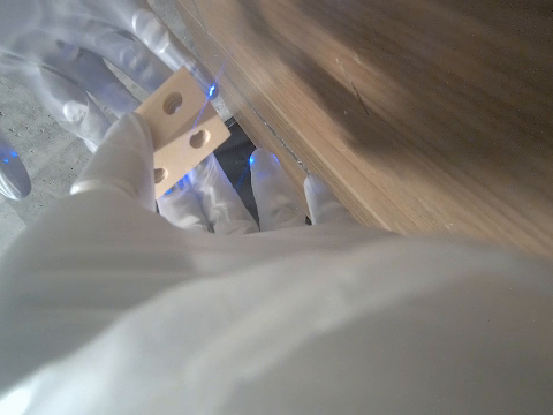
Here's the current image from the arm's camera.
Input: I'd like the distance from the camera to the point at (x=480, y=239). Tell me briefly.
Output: It's 5.9 in away.
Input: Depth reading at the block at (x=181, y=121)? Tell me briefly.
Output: It's about 4.8 in away.
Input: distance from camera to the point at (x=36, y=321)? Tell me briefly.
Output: 1.6 in or so.
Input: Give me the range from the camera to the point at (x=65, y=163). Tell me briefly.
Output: Somewhere near 25.4 in.
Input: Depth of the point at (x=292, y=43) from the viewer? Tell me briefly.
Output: Its depth is about 7.9 in.
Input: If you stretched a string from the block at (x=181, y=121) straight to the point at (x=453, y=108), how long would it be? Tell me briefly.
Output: It comes to 4.7 in.
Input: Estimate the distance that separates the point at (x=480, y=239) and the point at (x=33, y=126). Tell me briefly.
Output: Looks like 32.9 in.
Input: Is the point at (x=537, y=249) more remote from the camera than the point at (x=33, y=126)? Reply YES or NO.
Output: NO
